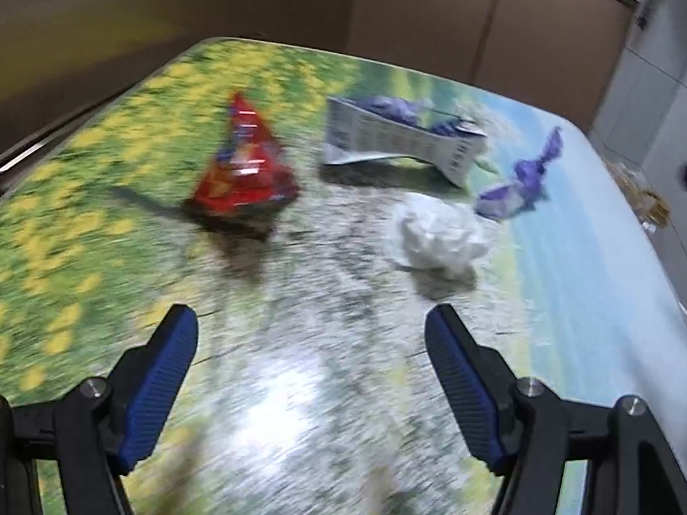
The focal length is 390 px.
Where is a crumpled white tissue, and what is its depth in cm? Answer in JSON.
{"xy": [438, 238], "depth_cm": 21.8}
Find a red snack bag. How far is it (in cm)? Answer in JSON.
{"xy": [245, 165], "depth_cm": 20.2}
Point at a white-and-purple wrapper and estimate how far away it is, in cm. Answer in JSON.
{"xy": [397, 140], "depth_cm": 28.4}
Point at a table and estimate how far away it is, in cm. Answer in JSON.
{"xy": [52, 247], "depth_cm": 20.7}
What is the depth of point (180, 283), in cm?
20.5
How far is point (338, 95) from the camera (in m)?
0.425
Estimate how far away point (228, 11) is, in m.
0.592
